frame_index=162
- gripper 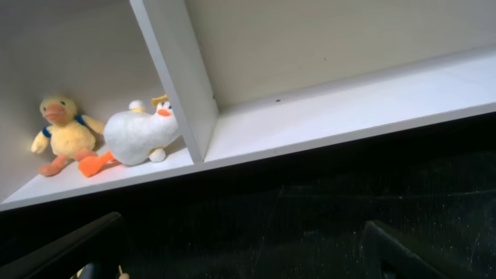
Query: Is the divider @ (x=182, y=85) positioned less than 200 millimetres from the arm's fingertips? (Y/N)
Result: N.
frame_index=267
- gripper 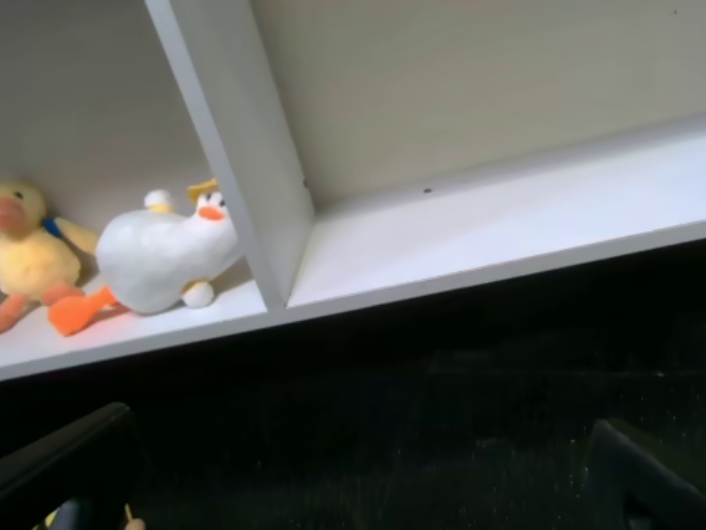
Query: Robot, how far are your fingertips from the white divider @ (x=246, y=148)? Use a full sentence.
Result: The white divider @ (x=246, y=148) lies roughly 255 millimetres from the fingertips.
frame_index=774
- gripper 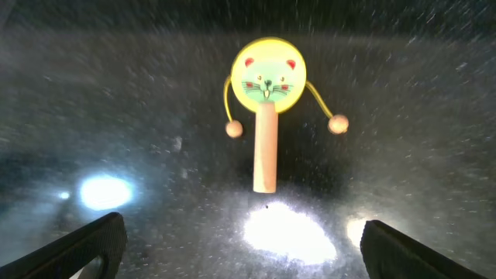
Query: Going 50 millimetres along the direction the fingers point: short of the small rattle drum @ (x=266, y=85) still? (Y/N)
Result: Y.
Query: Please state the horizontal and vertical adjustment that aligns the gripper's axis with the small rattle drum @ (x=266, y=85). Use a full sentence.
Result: For the TCP to aim directly at the small rattle drum @ (x=266, y=85), the required in-plane correction is 11 millimetres to the right and 28 millimetres up.
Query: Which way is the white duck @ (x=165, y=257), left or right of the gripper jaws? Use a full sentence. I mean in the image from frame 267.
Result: To grasp the white duck @ (x=165, y=257), the jaws have to slide left.
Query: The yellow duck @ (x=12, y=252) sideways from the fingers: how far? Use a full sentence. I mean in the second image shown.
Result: Relative to the jaws, the side-to-side position of the yellow duck @ (x=12, y=252) is 312 millimetres to the left.
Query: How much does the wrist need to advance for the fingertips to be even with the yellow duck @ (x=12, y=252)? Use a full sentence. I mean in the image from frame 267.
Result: Counting only the direction the gripper points, the yellow duck @ (x=12, y=252) is ahead of the jaw tips by 290 millimetres.
